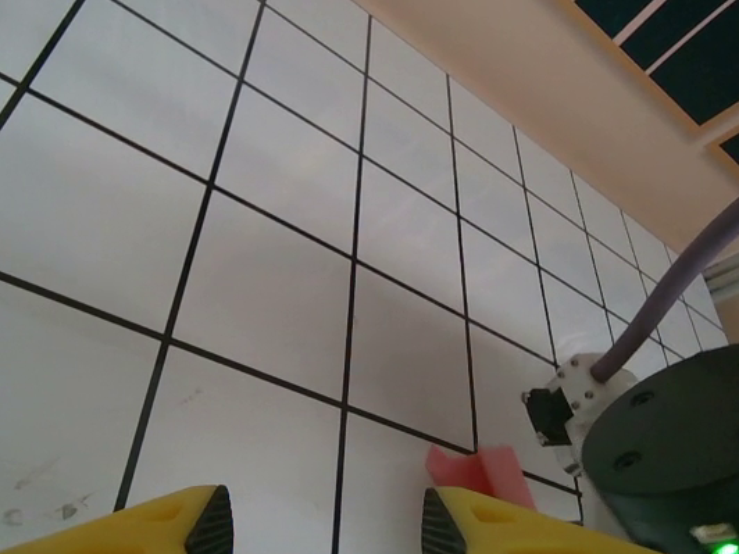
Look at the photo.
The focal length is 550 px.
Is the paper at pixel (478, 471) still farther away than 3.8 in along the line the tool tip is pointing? yep
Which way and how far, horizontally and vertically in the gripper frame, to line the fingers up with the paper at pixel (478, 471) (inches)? 3.5 in right and 6.0 in down
